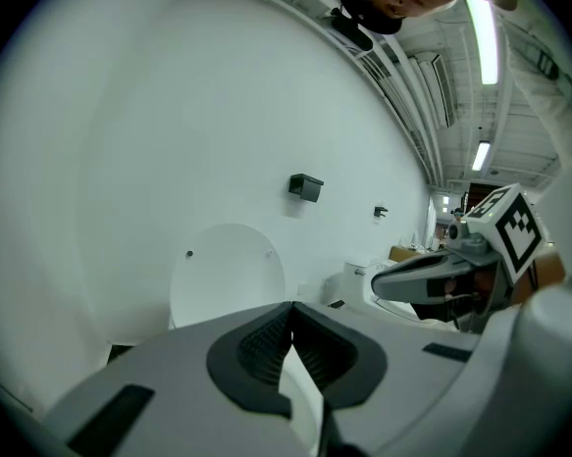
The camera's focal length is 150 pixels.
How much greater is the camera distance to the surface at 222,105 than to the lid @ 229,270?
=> ~12.4 cm.
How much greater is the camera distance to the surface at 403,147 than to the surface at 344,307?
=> ~69.3 cm.
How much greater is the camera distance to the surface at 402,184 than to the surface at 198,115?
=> ~136.8 cm.
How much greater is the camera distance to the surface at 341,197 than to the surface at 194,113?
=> ~60.1 cm.
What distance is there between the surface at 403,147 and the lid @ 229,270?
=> ~283.2 cm.
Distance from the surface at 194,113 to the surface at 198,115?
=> ~2.1 cm.
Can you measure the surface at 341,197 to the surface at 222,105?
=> ~98.9 cm.
